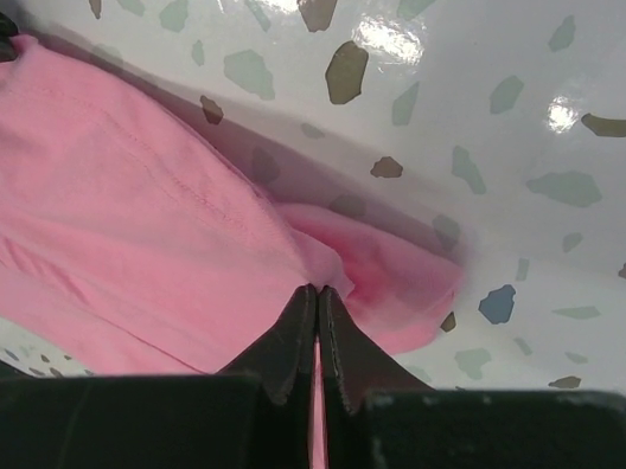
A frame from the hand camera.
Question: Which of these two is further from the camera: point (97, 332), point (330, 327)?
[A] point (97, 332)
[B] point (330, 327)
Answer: [A]

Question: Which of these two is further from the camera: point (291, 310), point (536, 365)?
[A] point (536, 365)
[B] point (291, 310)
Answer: [A]

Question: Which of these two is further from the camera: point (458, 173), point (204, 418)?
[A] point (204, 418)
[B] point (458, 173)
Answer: [B]

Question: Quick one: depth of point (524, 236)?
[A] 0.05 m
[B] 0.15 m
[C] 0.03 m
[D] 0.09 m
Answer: [B]

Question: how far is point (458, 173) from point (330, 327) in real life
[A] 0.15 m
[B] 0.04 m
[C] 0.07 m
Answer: [C]

